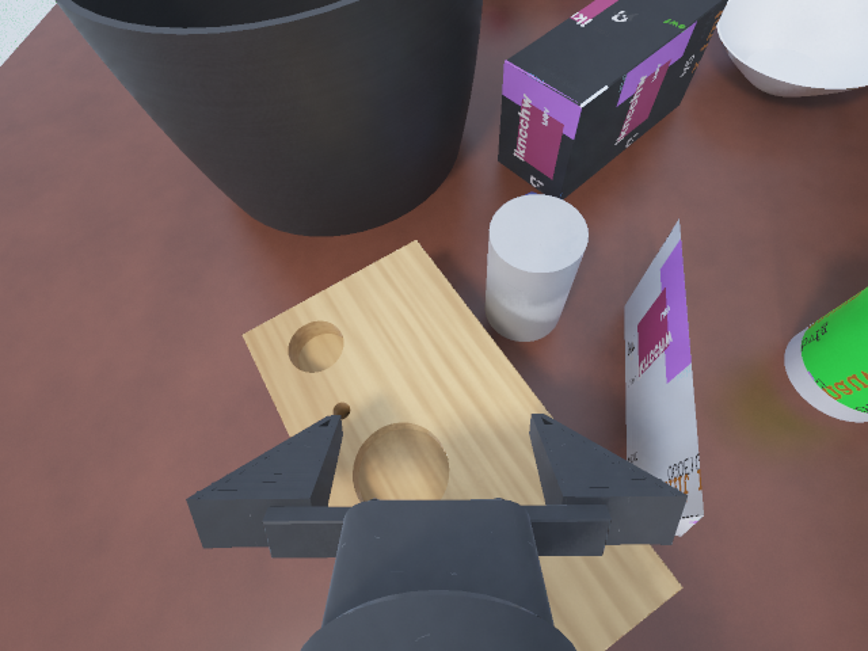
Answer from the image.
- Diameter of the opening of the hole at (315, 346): 29 mm
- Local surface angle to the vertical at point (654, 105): 0°
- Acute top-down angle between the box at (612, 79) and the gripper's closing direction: 41°
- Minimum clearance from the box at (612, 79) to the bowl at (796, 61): 27 mm
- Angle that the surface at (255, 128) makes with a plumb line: 4°
